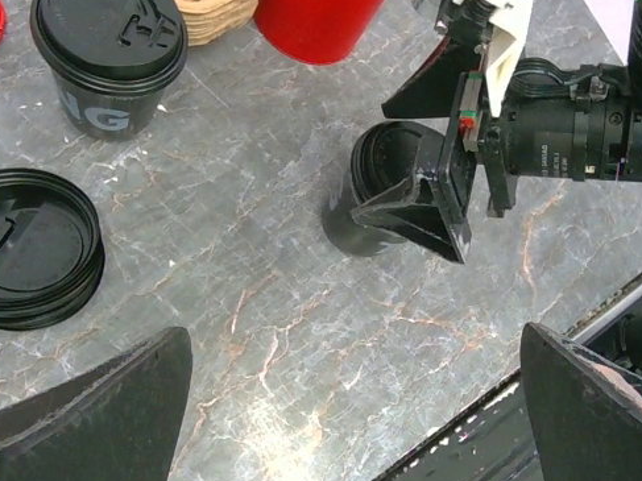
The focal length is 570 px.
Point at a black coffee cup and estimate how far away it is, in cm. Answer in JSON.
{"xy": [108, 32], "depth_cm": 33.9}
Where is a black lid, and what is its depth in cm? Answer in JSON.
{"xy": [8, 236], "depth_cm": 34.0}
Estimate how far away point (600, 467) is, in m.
0.100
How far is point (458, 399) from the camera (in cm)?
48.1
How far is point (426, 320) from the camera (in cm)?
49.2
